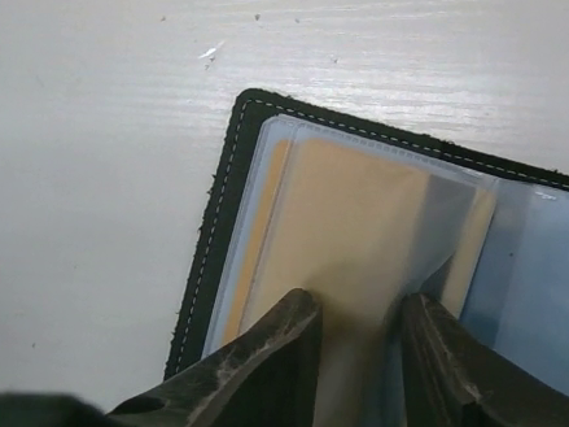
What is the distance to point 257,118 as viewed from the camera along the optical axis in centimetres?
16.5

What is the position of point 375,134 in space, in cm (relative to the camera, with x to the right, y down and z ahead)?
(2.6, -2.2, 15.6)

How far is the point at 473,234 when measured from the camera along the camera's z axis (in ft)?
0.472

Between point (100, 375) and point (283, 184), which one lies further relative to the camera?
point (100, 375)

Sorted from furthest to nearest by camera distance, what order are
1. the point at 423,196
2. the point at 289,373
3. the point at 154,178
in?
the point at 154,178
the point at 423,196
the point at 289,373

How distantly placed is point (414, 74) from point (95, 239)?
0.349 feet

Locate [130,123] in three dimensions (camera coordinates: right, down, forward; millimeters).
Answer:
(-45, -26, 175)

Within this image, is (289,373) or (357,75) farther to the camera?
(357,75)

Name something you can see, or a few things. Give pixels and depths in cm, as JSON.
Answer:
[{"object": "gold-tan card", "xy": [355, 216], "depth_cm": 15.2}]

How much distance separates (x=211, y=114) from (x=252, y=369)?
9.6 centimetres

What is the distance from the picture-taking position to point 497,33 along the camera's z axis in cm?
14.7

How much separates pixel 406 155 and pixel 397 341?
51 mm

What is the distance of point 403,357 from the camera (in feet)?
0.450

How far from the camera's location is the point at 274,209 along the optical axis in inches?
6.26

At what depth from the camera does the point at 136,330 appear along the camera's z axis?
175 millimetres

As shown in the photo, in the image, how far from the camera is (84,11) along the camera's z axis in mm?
179

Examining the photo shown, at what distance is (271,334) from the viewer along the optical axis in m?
0.111

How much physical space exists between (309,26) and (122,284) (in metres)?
0.094
